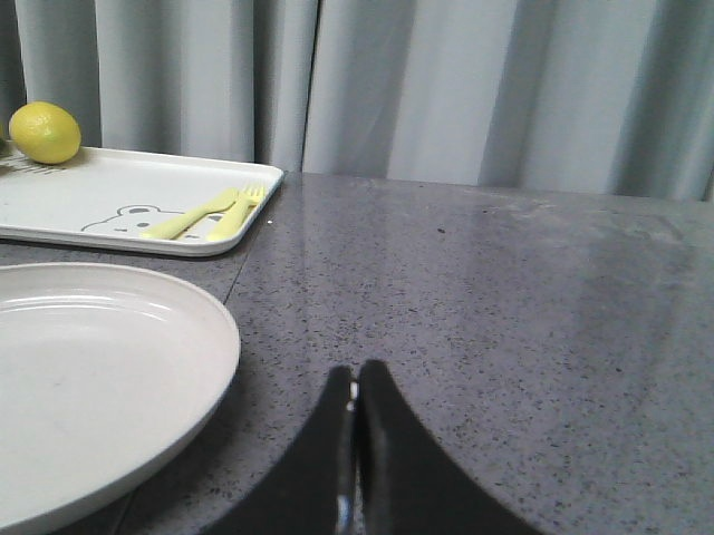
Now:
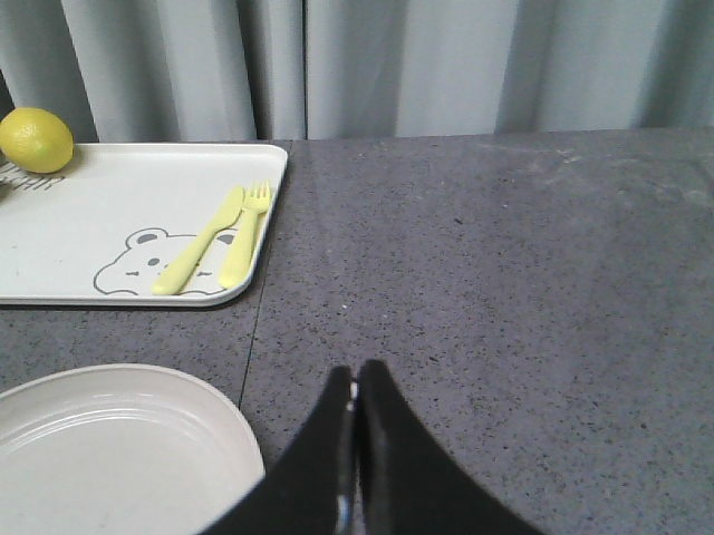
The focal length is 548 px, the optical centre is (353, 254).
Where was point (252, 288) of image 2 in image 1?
[238, 250]
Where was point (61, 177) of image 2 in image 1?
[62, 169]
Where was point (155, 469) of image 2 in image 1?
[120, 356]
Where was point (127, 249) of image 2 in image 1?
[118, 215]
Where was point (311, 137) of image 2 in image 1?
[306, 170]
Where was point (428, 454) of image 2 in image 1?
on the gripper
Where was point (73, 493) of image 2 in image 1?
[29, 365]
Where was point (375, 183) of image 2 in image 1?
[363, 202]
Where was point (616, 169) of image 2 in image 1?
[588, 215]
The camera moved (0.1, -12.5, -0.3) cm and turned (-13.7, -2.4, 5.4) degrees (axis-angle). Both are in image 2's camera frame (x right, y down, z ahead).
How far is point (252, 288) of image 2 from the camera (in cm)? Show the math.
Match in image 1: (238, 250)
Lens distortion: small
With the camera's turn undone = (238, 250) rotated by (13.7, 2.4, -5.4) degrees = (253, 127)
Shift in y = 127 − 288 = -161 px
Pixels from centre = 127 − 254 = -127 px
Depth = (focal length × move down − pixels from centre × move ahead) ÷ shift = (548 × (-12.5) − (-127) × (-0.3)) ÷ (-161) = (-6850 − 38.1) ÷ (-161) = -6888.1 ÷ (-161) = 42.8 cm
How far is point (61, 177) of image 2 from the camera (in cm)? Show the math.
Match in image 1: (62, 169)
Lens distortion: small
With the camera's turn undone = (62, 169) rotated by (13.7, 2.4, -5.4) degrees = (61, 59)
Shift in y = 59 − 177 = -118 px
Pixels from centre = 59 − 254 = -195 px
Depth = (focal length × move down − pixels from centre × move ahead) ÷ shift = (548 × (-12.5) − (-195) × (-0.3)) ÷ (-118) = (-6850 − 58.5) ÷ (-118) = -6908.5 ÷ (-118) = 58.5 cm
